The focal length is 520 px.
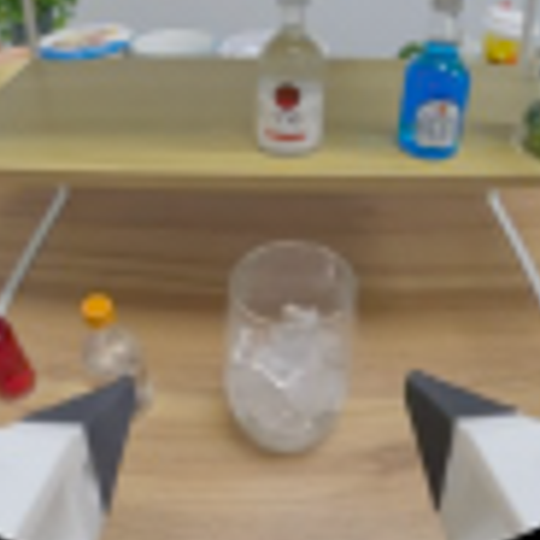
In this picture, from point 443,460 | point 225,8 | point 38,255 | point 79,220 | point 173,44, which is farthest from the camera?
point 225,8

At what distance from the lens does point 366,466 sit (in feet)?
1.038

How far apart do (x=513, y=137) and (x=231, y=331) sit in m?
0.220

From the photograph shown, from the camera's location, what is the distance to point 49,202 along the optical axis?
20.70 inches

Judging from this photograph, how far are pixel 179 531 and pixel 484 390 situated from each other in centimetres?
23.1

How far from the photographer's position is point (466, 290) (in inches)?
16.98

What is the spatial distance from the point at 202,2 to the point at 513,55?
1.572 metres

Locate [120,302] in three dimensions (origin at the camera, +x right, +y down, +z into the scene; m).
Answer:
(-0.125, 0.032, 0.424)

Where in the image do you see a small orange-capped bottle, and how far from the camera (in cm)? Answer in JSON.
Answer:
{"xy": [108, 331], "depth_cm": 30.2}

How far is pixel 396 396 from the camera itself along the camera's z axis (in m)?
0.356

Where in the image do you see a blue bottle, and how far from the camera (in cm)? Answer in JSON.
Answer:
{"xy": [437, 102], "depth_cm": 26.4}

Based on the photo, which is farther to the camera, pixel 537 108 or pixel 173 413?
pixel 173 413

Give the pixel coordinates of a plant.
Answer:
(38,2)

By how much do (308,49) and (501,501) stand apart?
0.792 feet

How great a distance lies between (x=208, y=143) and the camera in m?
0.306

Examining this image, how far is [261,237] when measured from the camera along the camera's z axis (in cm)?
48.9

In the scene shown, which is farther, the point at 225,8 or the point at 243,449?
the point at 225,8

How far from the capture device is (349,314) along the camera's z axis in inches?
9.64

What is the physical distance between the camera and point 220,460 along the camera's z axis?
0.320m

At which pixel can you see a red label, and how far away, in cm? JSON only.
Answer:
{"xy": [290, 85], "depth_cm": 26.1}

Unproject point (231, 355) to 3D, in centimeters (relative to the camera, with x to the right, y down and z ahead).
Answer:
(-2.0, 4.6, 27.2)
